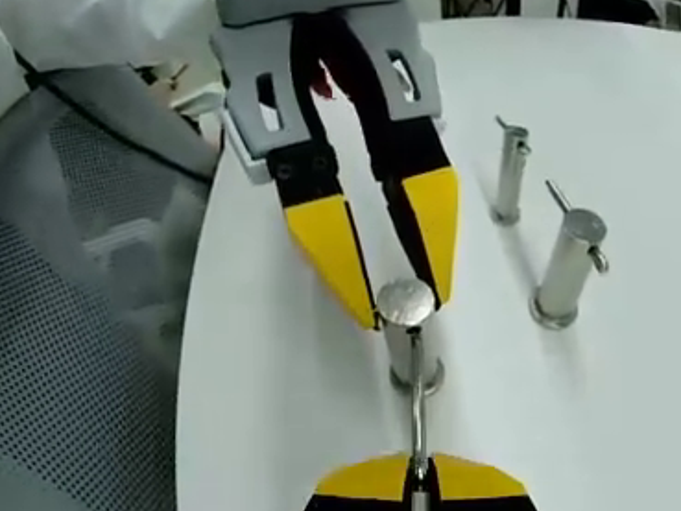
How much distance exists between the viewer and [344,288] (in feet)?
0.41

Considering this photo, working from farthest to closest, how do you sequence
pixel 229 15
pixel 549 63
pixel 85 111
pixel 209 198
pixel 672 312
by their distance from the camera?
1. pixel 549 63
2. pixel 209 198
3. pixel 85 111
4. pixel 672 312
5. pixel 229 15

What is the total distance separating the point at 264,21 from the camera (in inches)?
5.31

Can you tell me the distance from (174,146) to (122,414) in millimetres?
216

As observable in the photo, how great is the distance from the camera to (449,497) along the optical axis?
79 millimetres

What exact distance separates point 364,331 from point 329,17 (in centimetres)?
14.9

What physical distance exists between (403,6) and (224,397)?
205 mm

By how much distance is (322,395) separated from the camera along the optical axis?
0.590 ft

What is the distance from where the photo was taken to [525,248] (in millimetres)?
209

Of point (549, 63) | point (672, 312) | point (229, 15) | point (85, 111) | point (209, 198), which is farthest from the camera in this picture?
point (549, 63)

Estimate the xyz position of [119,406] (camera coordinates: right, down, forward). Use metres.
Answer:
(-0.134, 0.084, 0.192)

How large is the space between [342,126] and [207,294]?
0.611 feet

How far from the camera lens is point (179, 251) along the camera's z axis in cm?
28.6

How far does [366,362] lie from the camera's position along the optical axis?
186mm

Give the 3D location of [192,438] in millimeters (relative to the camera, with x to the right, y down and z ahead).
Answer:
(-80, 92, 178)

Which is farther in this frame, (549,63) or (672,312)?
(549,63)

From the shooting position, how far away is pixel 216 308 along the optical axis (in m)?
0.23

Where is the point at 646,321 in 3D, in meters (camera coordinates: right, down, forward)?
(0.161, 0.033, 0.160)

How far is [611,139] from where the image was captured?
26.1cm

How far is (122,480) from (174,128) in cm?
27.3

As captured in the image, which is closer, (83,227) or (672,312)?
(672,312)

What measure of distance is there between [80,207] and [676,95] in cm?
58.1

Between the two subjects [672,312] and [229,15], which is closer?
[229,15]
